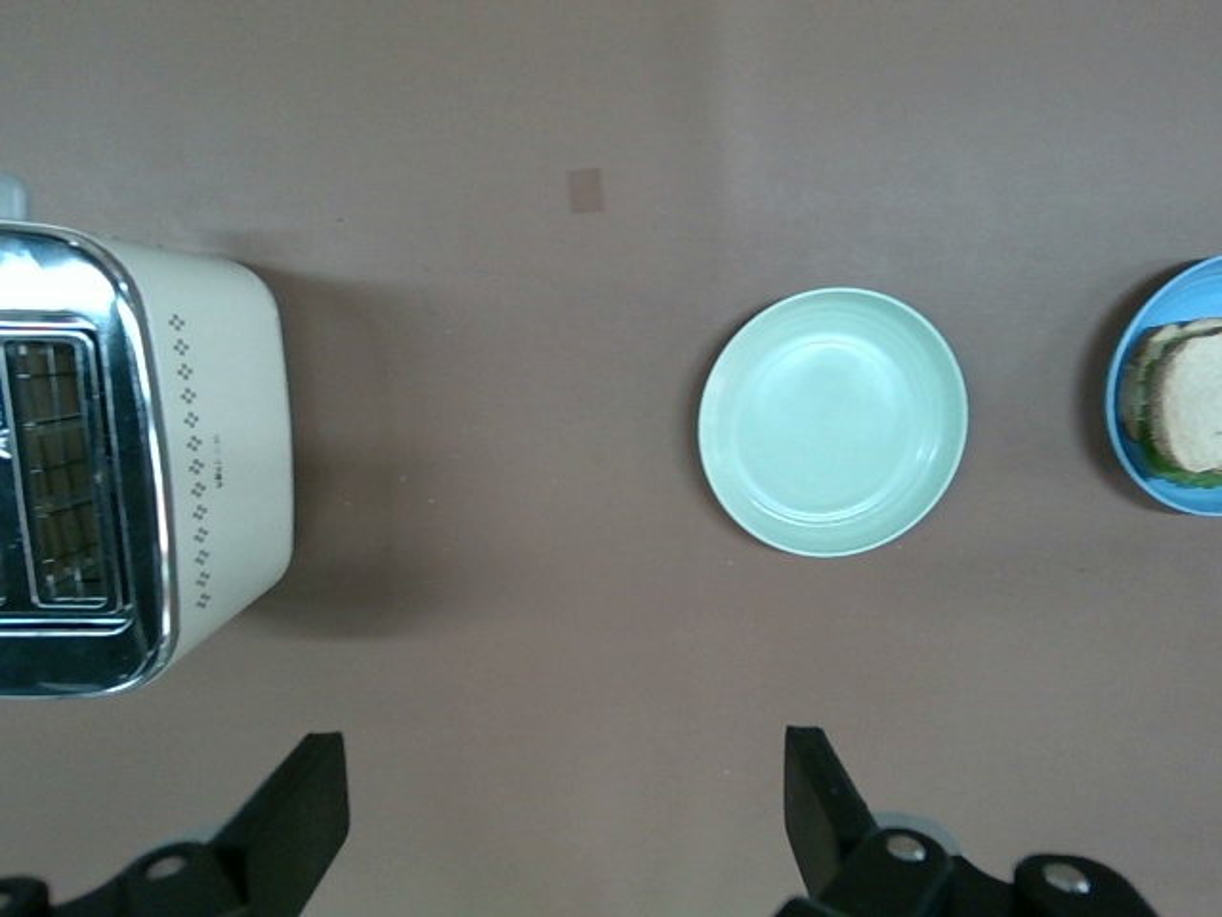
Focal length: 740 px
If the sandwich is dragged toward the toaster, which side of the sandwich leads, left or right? Left.
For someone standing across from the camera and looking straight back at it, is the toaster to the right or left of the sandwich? Right.
